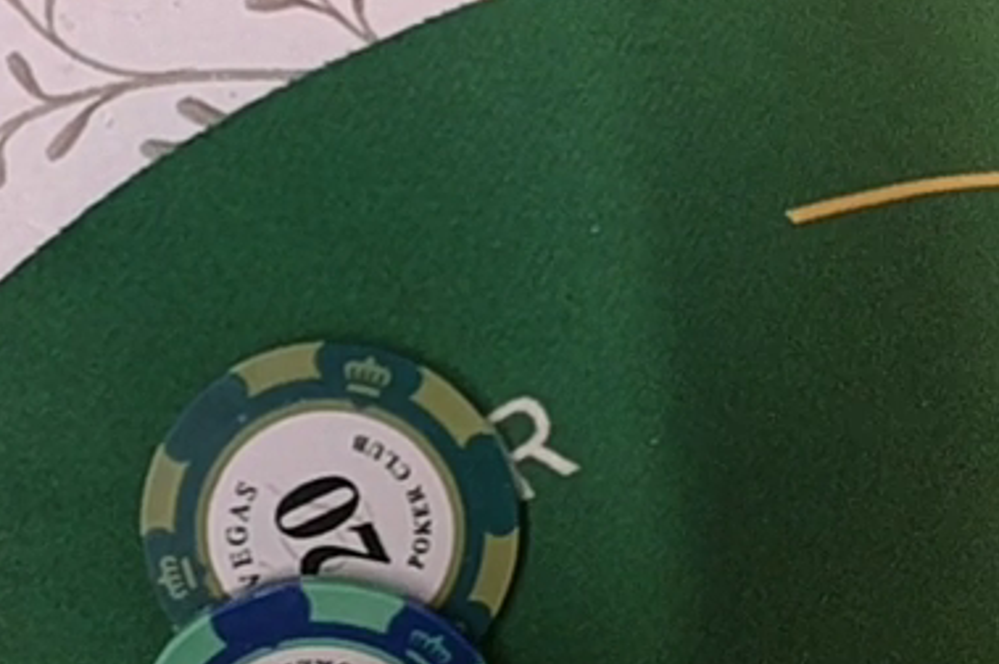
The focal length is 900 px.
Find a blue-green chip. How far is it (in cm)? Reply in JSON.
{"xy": [333, 459], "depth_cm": 9.2}
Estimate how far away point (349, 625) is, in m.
0.09
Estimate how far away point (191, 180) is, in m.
0.10
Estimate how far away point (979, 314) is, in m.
0.10
